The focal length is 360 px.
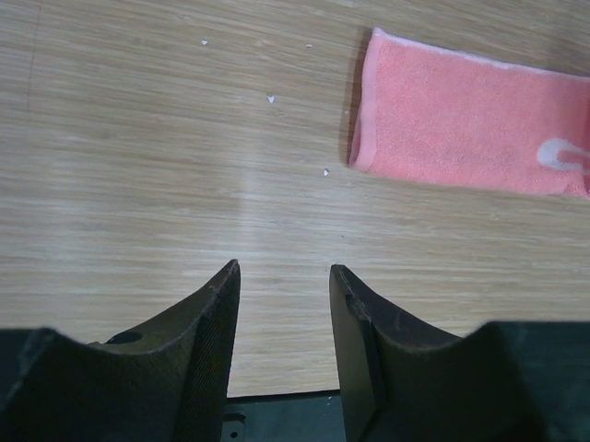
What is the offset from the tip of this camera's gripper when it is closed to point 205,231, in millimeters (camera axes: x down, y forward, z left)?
(-11, 145, 70)

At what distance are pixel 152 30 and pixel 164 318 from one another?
244mm

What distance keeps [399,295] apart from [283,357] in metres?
0.129

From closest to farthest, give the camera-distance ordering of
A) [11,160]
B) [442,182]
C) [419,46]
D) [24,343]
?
[24,343] < [11,160] < [419,46] < [442,182]

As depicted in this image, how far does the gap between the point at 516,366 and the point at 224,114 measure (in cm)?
27.6

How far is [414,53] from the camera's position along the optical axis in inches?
12.27

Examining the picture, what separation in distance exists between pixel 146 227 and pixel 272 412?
21.1 cm

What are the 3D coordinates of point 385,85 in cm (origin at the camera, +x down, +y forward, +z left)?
(-11.9, 31.1, -7.7)

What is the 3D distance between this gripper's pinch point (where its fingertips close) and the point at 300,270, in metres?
0.176

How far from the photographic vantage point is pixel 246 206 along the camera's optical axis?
0.981ft

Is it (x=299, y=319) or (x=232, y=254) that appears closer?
(x=232, y=254)

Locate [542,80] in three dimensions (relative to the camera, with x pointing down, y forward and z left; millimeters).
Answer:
(-142, 356, -245)

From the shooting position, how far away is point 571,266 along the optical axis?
16.53 inches

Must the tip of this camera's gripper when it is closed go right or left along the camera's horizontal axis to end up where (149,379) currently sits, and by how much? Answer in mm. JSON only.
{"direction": "left", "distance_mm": 17}

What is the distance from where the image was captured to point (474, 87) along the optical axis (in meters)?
0.336

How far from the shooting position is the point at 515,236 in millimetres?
387

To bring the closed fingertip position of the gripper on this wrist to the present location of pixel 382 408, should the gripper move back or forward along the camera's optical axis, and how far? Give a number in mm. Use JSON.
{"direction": "back", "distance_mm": 81}

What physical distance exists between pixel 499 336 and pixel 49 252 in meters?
0.305

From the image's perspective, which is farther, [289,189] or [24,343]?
[289,189]

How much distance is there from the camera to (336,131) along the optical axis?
0.308 metres

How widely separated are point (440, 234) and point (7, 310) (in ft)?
1.222

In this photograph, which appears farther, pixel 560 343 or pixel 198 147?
pixel 198 147

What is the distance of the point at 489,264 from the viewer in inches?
15.14

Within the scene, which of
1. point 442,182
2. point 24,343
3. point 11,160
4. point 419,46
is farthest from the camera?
point 442,182

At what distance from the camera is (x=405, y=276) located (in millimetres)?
357

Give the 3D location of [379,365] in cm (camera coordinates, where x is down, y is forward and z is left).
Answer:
(2.7, 6.9, -1.6)

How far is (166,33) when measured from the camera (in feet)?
0.847
